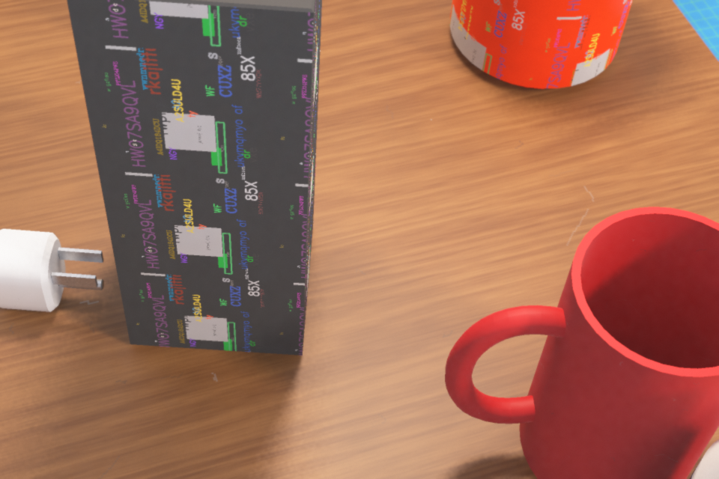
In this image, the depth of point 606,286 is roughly 43.5 cm.
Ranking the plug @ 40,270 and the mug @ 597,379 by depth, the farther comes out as the plug.
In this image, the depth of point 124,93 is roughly 36.4 cm.
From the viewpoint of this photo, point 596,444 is 40.9 cm away.
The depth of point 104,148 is 38.5 cm.
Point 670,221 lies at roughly 40.6 cm from the camera.
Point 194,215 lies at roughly 41.1 cm from the camera.
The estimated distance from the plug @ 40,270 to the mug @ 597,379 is 22.3 cm.
